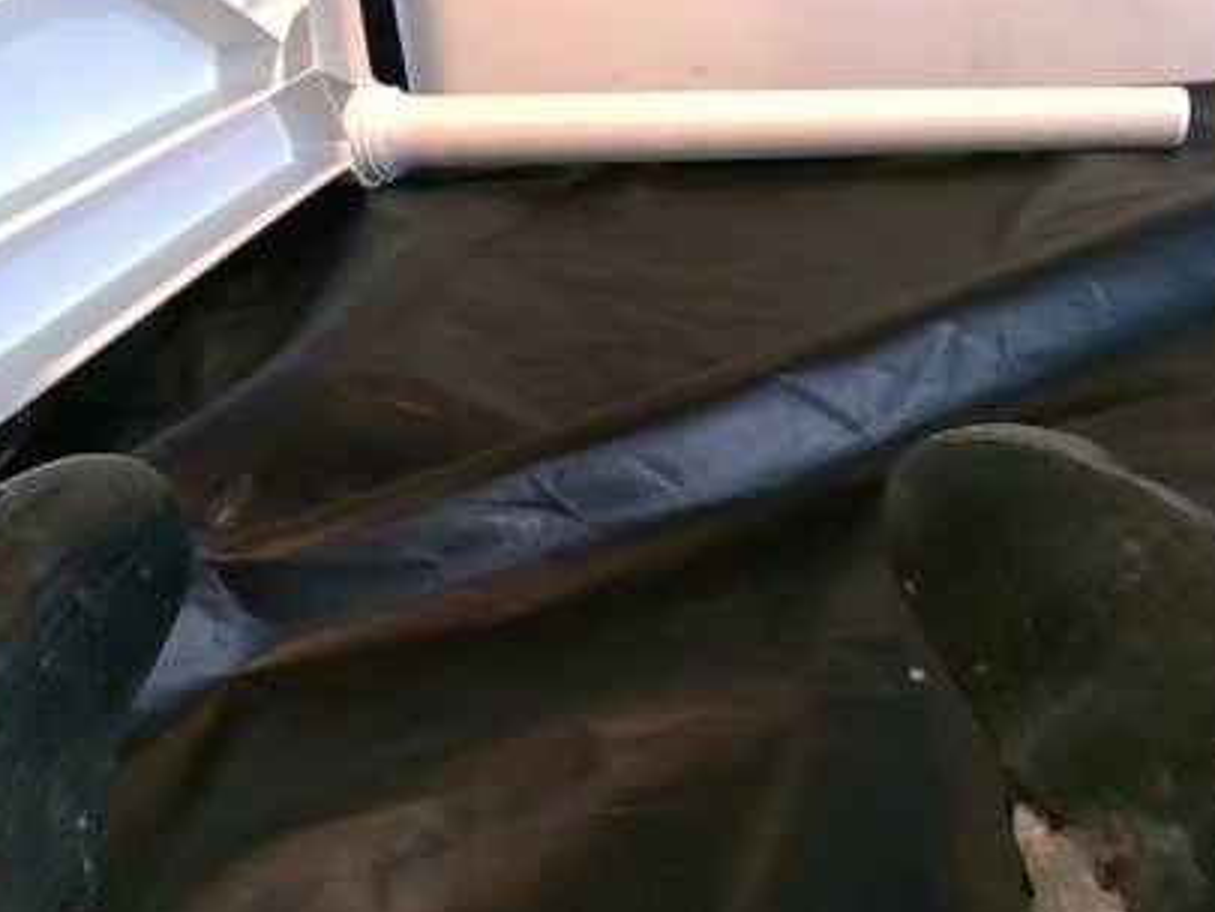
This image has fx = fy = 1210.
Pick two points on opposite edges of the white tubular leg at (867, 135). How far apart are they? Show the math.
Actual size ≈ 38.3 cm
Endpoints: (349, 135), (1186, 135)
Size in pixels = 1186 - 349 = 837 px
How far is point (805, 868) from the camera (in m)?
0.198
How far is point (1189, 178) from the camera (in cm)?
48.4
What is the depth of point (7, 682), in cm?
6.8
